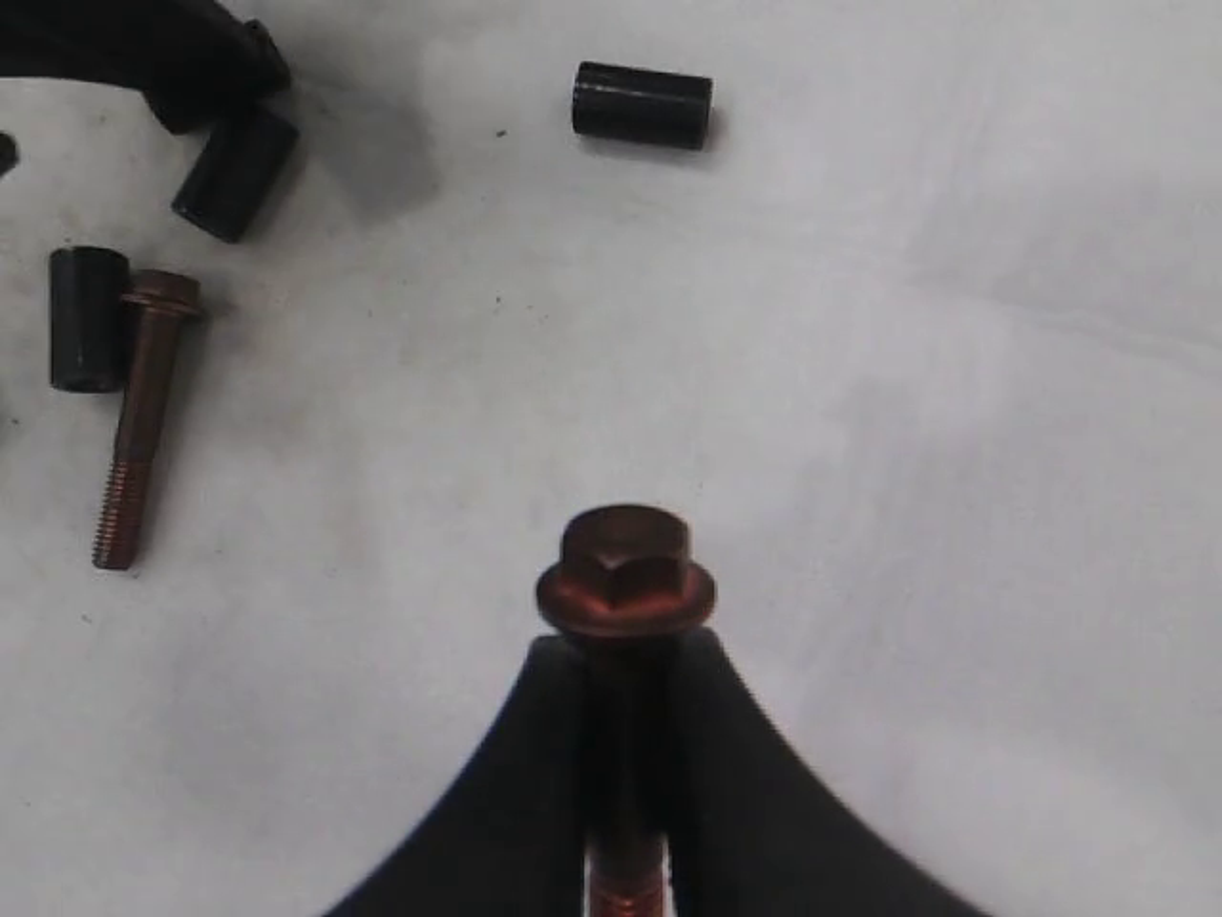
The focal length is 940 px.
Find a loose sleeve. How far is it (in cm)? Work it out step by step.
Pixel: (644, 106)
Edge pixels: (574, 97), (708, 116)
Size in pixels = sqrt((708 - 574)^2 + (116 - 97)^2) = 135 px
Actual size: about 3.3 cm
Distance from the camera = focal length * actual size / size in pixels = 940 * 3.3 / 135 = 23.0 cm
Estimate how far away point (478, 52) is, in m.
0.24
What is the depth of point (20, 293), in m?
0.24
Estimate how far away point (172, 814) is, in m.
0.22
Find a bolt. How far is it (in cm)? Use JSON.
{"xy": [625, 570], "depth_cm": 9.1}
